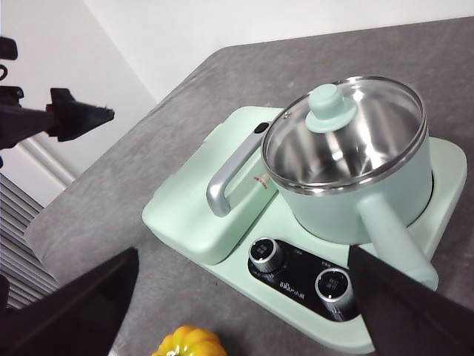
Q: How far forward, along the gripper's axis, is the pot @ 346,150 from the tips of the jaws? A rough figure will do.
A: 20 cm more.
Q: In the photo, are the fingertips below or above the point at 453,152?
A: The fingertips appear below the point at 453,152 in the photo.
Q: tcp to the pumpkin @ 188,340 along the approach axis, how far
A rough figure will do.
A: Looks like 16 cm.
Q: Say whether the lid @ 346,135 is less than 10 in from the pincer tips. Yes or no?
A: Yes
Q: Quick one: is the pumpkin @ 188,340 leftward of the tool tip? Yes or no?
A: Yes
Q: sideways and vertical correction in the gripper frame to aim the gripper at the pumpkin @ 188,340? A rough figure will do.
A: Move the gripper 6 cm to the left and 21 cm down.
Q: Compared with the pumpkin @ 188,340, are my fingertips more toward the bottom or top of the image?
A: The fingertips are nearer the top of the image than the pumpkin @ 188,340.
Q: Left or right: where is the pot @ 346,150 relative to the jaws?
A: Right.
